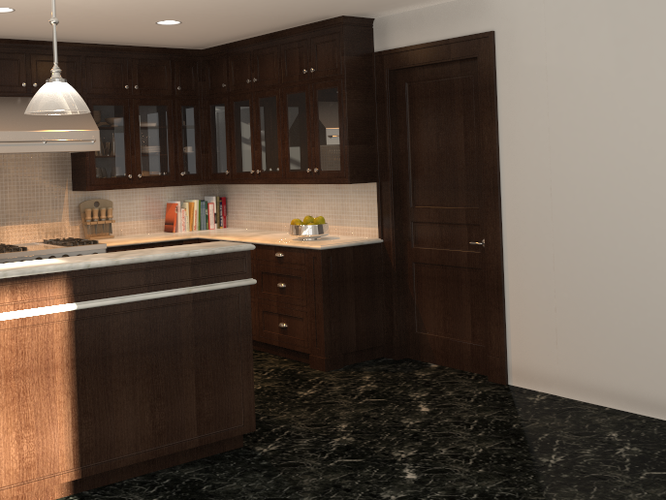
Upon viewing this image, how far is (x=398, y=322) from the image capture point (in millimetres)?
6581

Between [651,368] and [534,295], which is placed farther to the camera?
[534,295]

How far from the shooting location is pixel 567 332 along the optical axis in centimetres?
544

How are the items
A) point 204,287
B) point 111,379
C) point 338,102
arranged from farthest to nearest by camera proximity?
1. point 338,102
2. point 204,287
3. point 111,379

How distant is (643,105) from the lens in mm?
4879

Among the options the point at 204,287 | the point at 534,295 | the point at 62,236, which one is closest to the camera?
the point at 204,287

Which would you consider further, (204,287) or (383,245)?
(383,245)

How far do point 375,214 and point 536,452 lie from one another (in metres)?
2.55

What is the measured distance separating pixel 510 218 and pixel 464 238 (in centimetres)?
51

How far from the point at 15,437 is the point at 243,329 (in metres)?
1.27

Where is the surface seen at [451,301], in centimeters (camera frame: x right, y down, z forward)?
(84, 36, 627)

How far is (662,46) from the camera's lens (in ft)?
15.6

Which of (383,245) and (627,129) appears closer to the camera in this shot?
(627,129)

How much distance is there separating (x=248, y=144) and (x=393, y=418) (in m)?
3.06

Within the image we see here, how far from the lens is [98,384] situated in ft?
13.3

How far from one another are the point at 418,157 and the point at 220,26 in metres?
1.83

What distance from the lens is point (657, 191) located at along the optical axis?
192 inches

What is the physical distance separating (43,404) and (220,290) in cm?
105

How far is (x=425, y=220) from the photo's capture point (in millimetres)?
6355

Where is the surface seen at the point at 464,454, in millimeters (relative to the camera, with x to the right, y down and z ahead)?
(664, 1032, 4528)

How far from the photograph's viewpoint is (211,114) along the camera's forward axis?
304 inches

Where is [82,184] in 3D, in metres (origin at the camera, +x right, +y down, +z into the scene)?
(-2.13, -0.55, 7.15)

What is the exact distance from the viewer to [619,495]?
398 centimetres
